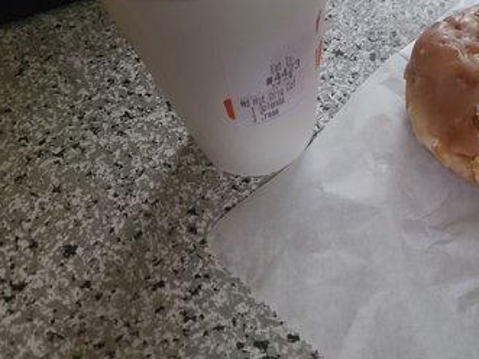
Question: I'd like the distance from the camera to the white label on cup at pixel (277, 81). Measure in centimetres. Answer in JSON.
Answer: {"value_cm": 37.8}

